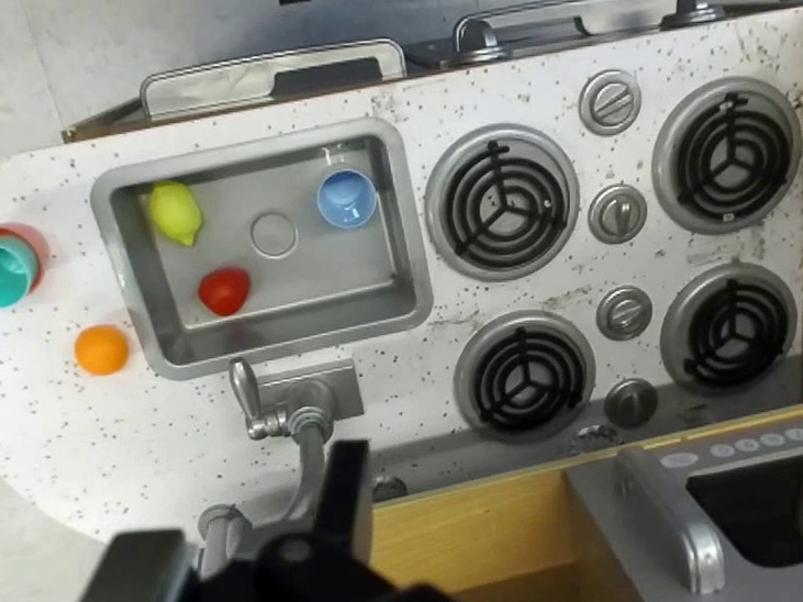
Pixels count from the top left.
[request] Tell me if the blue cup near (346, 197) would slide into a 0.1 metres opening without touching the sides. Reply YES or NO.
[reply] YES
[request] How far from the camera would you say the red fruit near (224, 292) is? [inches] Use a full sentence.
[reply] Seen from the camera, the red fruit near (224, 292) lies at a depth of 28.0 inches.
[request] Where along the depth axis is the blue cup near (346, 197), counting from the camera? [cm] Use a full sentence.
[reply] Measured from the camera, the blue cup near (346, 197) is 67.1 centimetres away.
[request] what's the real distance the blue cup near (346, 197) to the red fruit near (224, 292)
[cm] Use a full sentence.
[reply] The 3D distance between the blue cup near (346, 197) and the red fruit near (224, 292) comes to 14.2 centimetres.
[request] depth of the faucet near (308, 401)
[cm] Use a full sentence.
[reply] In this image, the depth of the faucet near (308, 401) is roughly 67.4 centimetres.
